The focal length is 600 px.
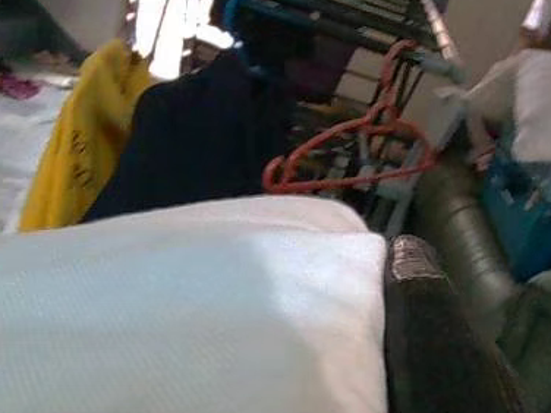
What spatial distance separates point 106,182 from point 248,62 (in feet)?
0.734

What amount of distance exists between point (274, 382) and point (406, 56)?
2.186 feet

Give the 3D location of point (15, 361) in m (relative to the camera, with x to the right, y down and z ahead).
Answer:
(-0.036, 0.022, 0.084)

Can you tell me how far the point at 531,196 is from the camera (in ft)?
3.626

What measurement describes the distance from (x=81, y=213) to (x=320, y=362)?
67.7 cm

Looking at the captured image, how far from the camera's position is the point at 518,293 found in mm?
1041

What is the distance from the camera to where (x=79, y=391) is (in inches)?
3.13

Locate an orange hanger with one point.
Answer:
[346, 153]

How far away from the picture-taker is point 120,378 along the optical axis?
79 mm

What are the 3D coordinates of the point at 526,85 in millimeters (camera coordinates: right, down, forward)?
(488, -235, 1114)

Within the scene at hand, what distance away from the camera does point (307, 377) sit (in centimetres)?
7.3

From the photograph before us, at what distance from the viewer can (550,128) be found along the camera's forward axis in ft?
3.284

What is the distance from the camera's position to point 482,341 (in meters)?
0.067

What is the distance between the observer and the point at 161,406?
0.248 ft
